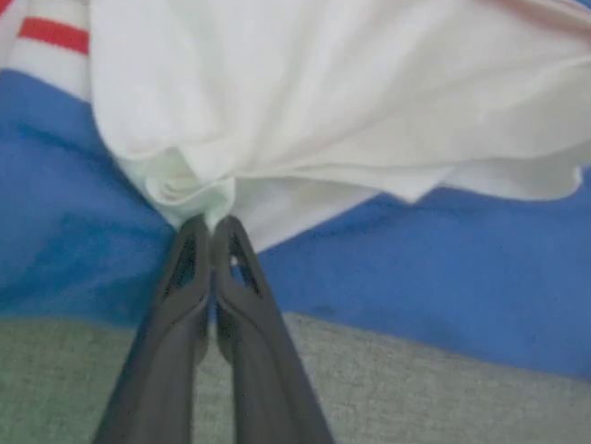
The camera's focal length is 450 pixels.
(1) How much distance separates the camera from the point at (265, 233) (m)? No need to be exact.
Solution: 0.10 m
(2) Would you say the point at (114, 187) is behind the point at (380, 296), depth-wise, from the camera's view?
Solution: no
(3) the camera and the point at (349, 233) more than 0.079 m apart?
Solution: yes
(4) How far is it from the point at (430, 7) over to the point at (407, 32) (m)? No need to be exact.
Solution: 0.01 m
